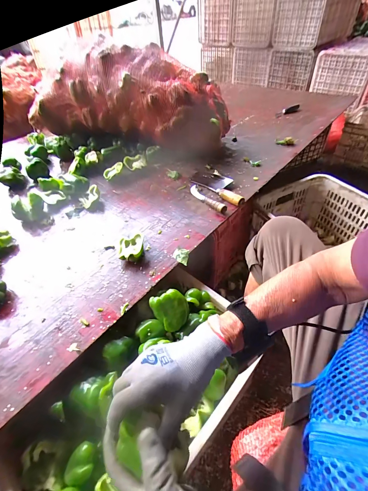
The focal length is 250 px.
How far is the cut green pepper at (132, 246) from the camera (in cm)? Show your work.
Edges: (135, 234), (135, 262)
True size across the view ≈ 7.1 cm
Size in pixels = 262 − 234 = 28 px
Distance from the camera = focal length × true size / size in pixels = 250 × 7.1 / 28 = 63.4 cm
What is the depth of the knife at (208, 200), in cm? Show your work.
Edges: (190, 187), (226, 212)
True size across the view ≈ 13.7 cm
Size in pixels = √((226 − 190)² + (212 − 187)²) = 44 px
Distance from the camera = focal length × true size / size in pixels = 250 × 13.7 / 44 = 77.8 cm
